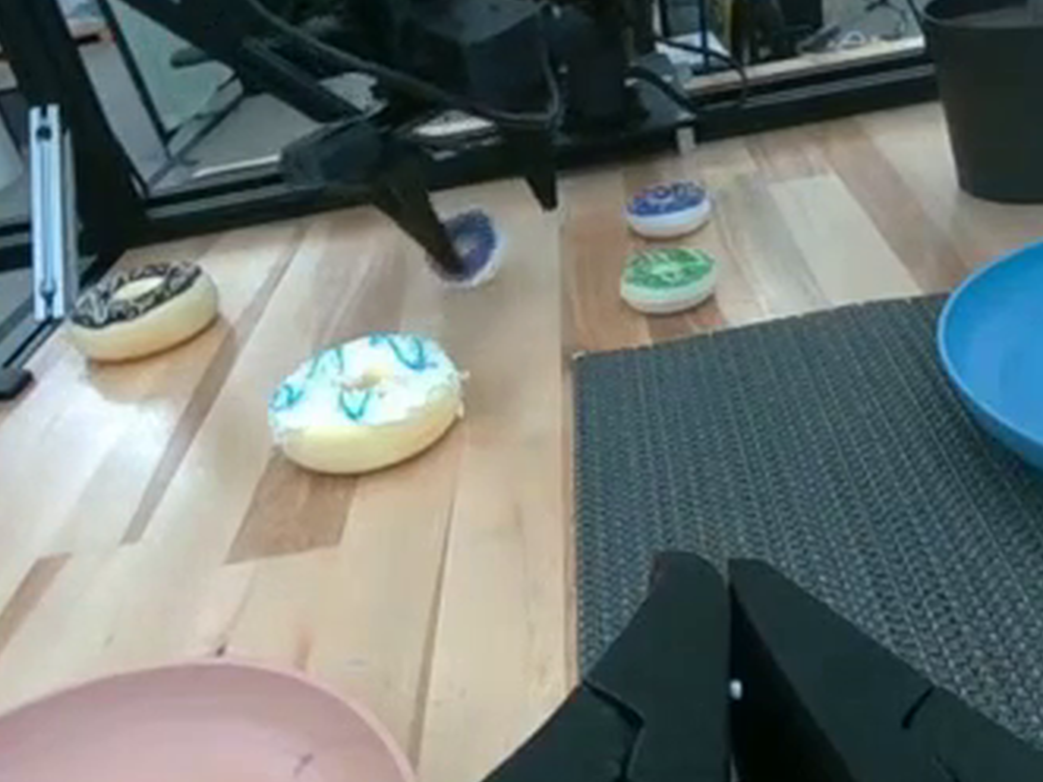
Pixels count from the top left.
To grab the cream donut at x=363, y=402 from the side while staying clear of the tiny blue donut at x=672, y=206, approach from its right or left side, camera's view?
Left

If you slide a sheet of paper up over the printed photo from its bottom edge, which of the cream donut at x=363, y=402 or the tiny blue donut at x=672, y=206 gets hidden first?
The cream donut

To wedge a folded napkin into the gap between the tiny blue donut at x=672, y=206 and the cream donut at x=363, y=402, which side of the cream donut at x=363, y=402 should it go against, from the camera's view: right or left?
Right

